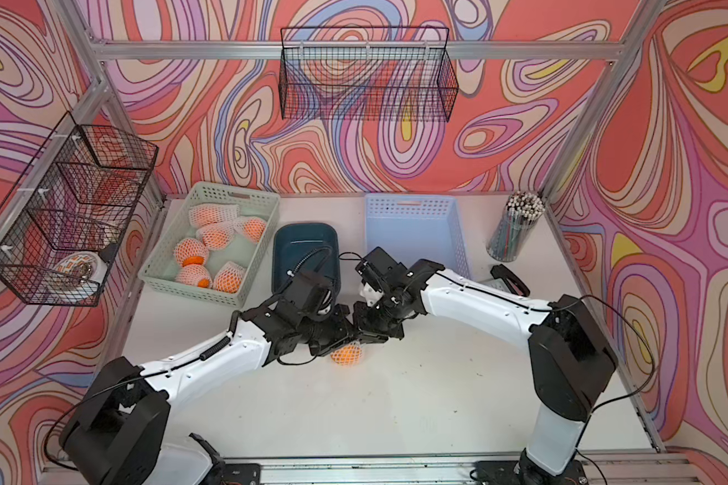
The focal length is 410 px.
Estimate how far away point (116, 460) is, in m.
0.415
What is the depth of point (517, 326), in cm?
50.4
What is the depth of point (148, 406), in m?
0.423
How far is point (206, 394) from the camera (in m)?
0.515
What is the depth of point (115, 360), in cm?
45.9
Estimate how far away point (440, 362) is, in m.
0.895
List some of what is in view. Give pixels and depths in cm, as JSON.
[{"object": "green plastic basket", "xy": [159, 266], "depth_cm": 102.5}, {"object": "netted orange front left", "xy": [195, 275], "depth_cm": 95.6}, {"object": "netted orange left middle", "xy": [189, 247], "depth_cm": 101.0}, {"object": "item in left wire basket", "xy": [86, 265], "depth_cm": 72.2}, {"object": "netted orange back right", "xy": [252, 227], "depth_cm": 107.1}, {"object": "cup of pencils", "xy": [522, 210], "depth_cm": 94.0}]
